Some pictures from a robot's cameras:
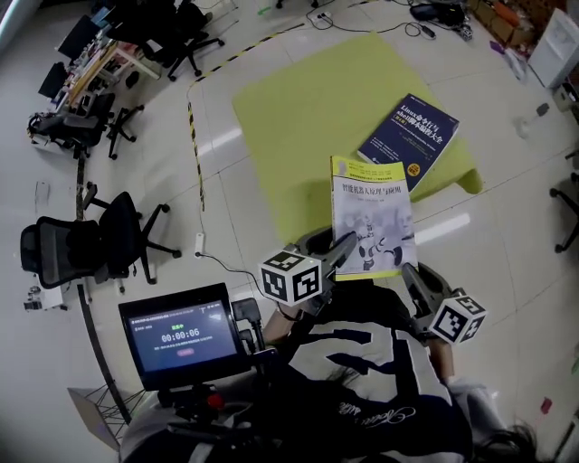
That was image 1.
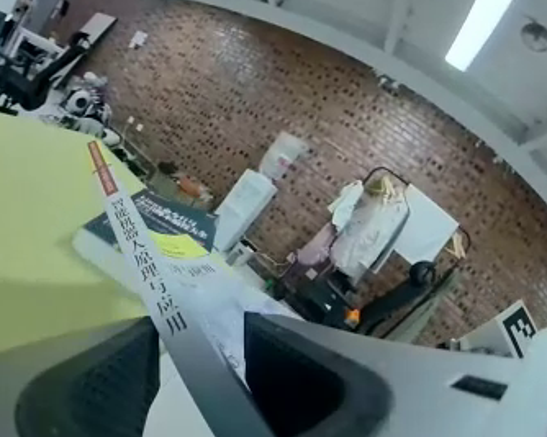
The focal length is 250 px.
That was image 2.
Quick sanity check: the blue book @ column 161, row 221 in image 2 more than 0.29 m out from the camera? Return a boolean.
true

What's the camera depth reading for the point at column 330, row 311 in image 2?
1.7 m

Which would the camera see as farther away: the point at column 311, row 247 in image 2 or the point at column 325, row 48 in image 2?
the point at column 325, row 48 in image 2

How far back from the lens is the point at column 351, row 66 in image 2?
2.5 m

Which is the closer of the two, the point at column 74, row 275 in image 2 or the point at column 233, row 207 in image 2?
the point at column 74, row 275 in image 2

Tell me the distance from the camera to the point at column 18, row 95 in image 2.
1.0 m

